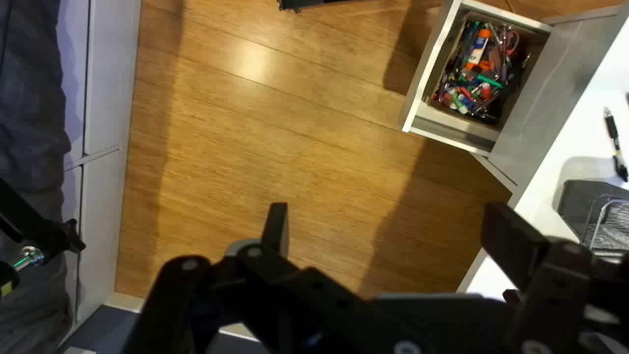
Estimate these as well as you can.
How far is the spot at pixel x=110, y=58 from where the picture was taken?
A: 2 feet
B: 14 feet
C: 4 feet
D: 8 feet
C
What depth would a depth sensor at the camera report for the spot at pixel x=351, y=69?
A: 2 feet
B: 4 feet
B
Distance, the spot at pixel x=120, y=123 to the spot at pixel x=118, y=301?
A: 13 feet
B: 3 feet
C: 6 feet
B
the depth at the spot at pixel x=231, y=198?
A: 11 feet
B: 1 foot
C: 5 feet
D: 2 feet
C
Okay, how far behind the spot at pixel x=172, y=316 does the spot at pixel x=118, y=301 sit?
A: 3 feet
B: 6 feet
B
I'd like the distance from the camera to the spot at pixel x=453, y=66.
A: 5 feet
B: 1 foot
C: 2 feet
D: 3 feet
D
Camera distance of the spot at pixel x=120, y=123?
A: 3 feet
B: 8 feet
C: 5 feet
C
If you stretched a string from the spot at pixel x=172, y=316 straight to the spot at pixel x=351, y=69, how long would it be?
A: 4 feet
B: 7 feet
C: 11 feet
A
